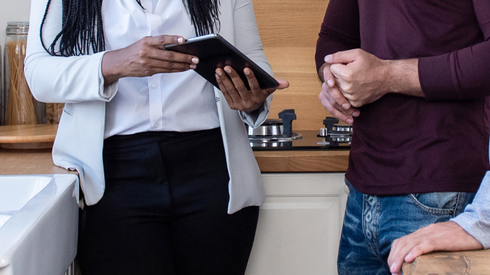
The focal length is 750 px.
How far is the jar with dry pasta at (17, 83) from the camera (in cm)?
206.8
